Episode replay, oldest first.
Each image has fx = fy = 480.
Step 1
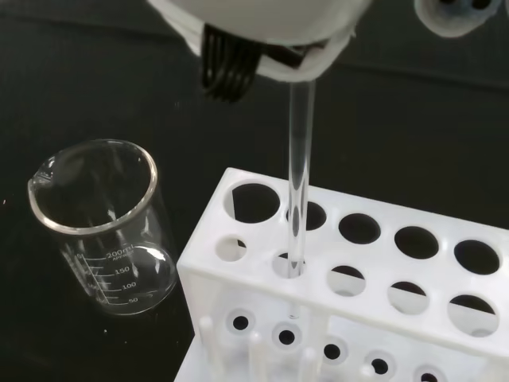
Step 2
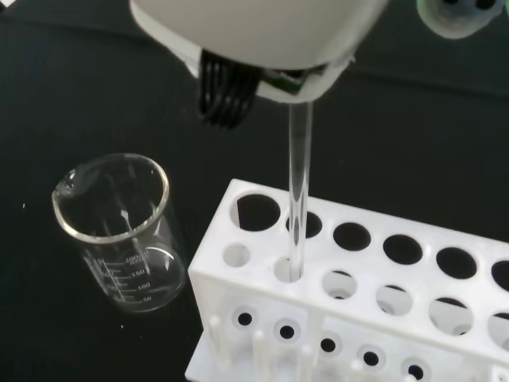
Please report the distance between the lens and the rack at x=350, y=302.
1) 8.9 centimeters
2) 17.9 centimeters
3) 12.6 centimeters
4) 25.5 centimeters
4

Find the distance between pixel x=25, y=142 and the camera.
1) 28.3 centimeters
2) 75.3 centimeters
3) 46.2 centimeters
3

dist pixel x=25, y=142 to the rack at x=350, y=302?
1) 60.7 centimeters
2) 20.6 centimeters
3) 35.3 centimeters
3

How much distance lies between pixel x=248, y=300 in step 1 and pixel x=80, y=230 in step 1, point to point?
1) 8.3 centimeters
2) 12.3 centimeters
2

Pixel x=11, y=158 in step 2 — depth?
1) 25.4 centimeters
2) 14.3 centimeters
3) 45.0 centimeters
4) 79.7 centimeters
3

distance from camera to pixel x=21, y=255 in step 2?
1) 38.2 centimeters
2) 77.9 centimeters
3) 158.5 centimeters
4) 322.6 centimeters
1

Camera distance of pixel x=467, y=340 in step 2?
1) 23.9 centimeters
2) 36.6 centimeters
1

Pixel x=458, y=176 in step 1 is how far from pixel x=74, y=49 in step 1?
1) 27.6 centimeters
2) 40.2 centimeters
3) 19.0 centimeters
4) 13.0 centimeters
2

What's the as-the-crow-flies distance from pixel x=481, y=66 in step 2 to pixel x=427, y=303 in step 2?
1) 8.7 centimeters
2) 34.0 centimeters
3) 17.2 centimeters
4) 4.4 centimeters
2

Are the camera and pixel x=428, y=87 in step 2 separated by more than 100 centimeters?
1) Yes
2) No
2

